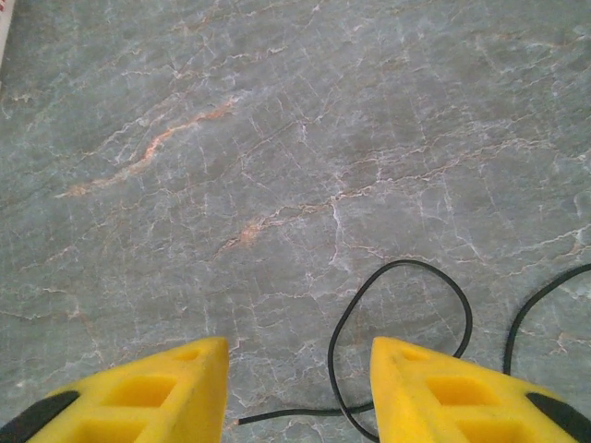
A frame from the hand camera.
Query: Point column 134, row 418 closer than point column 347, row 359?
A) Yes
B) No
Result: A) Yes
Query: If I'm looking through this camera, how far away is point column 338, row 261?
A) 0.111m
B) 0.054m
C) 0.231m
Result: C) 0.231m
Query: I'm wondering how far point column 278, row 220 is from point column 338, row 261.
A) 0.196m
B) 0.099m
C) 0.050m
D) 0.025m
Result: C) 0.050m
